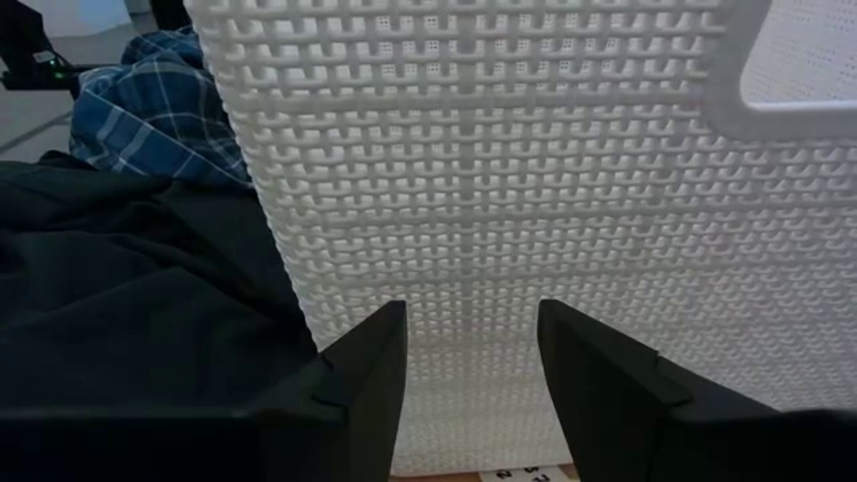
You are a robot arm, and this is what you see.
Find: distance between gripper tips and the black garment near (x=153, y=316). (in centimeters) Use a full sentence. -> Measured at the fingertips, my distance to the black garment near (x=153, y=316) is 14.2 centimeters.
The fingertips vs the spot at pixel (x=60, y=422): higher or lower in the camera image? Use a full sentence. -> In the camera image, the fingertips appear higher than the spot at pixel (x=60, y=422).
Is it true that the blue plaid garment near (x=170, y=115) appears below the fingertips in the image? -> No.
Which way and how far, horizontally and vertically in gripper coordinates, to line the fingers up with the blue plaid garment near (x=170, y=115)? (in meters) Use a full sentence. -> Aligning the claw with the blue plaid garment near (x=170, y=115) in the gripper frame takes 0.175 meters to the left and 0.035 meters up.
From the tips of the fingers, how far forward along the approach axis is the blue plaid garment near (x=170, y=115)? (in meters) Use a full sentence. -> The forward distance from the fingertips along the approach axis to the blue plaid garment near (x=170, y=115) is 0.189 meters.
